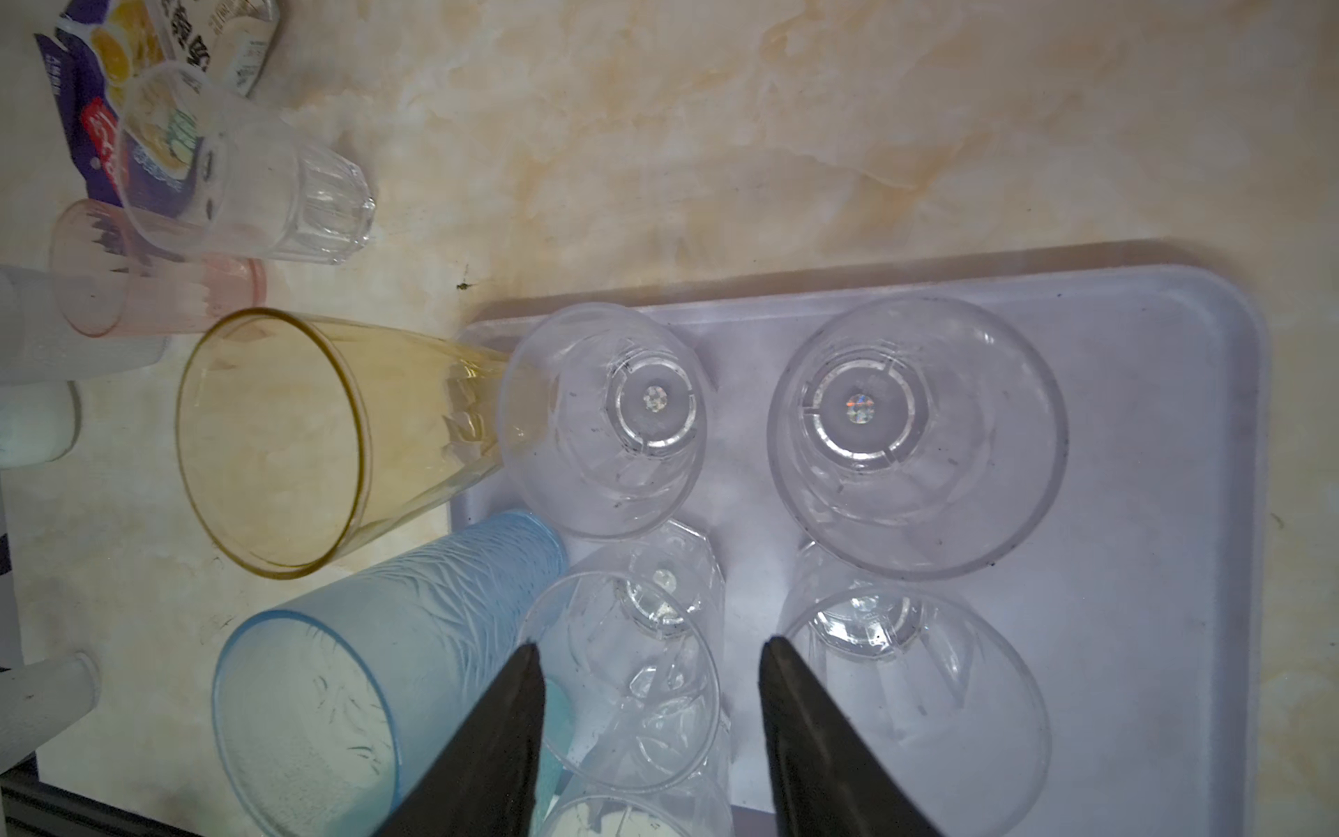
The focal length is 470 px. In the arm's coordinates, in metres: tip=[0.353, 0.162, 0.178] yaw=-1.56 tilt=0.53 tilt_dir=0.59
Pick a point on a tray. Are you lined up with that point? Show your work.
Tray: pixel (1123, 600)
Going straight down, the gripper lands at: (737, 490)
Offset right in the image ≈ 0.167 m
Offset up in the image ≈ -0.035 m
Image right, in the arm's axes = (cos(yaw), sin(yaw)) = (cos(-1.56), sin(-1.56)) = (0.011, -1.000)
Image up, in the arm's axes = (-sin(yaw), cos(yaw)) = (1.000, 0.011)
Move = offset right × image right + offset up × image up = 0.167 × (0.011, -1.000) + (-0.035) × (1.000, 0.011) = (-0.033, -0.167) m
Goal = tip + move = (0.353, 0.162) + (-0.033, -0.167) = (0.320, -0.005) m
Length of the move = √((-0.033)² + (-0.167)²) = 0.170 m
Lined up (within 0.02 m)? 0.170 ≥ 0.02, so no
